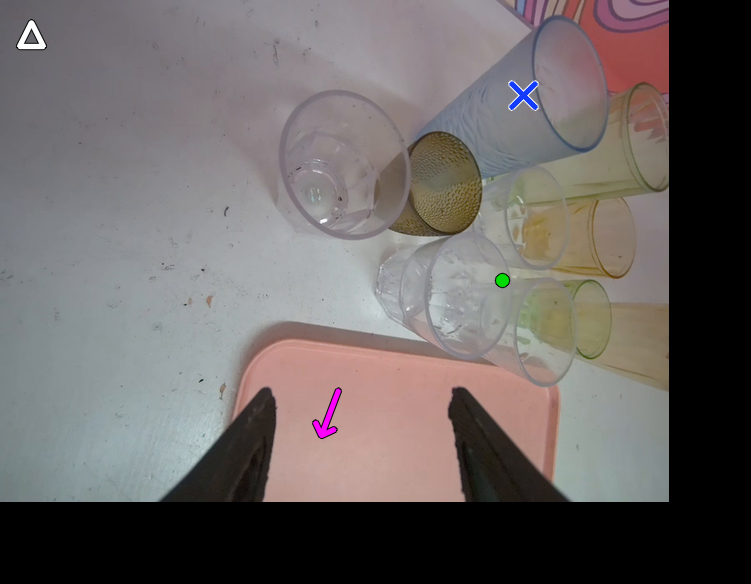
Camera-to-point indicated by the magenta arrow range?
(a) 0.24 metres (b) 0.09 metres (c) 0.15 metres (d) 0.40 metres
(a) 0.24 metres
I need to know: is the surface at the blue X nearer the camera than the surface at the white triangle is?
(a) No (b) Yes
(b) Yes
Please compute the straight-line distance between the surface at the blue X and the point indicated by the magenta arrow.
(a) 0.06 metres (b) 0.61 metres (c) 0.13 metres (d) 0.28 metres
(d) 0.28 metres
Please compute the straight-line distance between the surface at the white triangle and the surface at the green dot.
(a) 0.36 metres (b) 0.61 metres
(a) 0.36 metres
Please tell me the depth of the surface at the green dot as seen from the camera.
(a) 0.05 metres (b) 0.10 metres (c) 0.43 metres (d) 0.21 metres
(d) 0.21 metres
